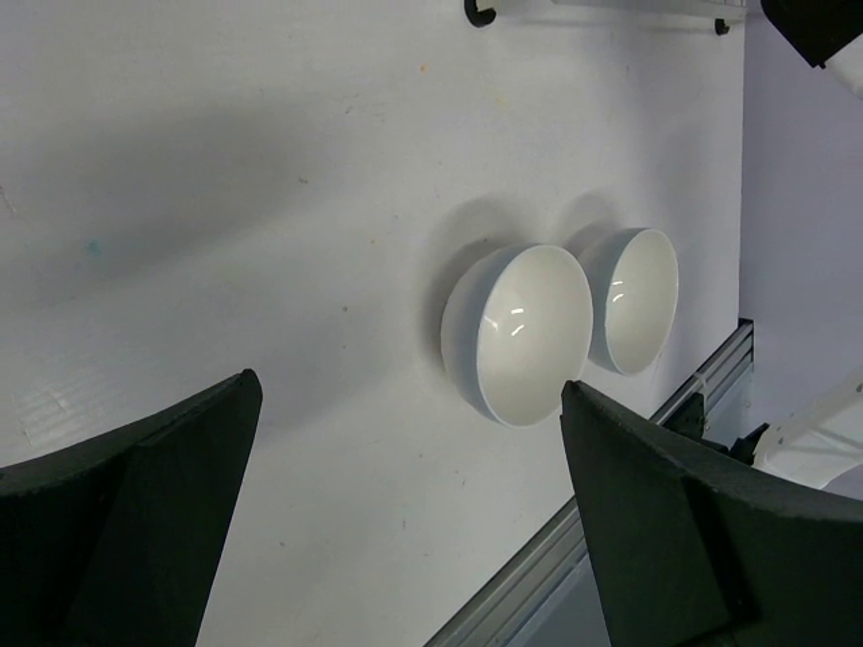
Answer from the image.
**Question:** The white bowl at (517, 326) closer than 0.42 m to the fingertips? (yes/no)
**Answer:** Yes

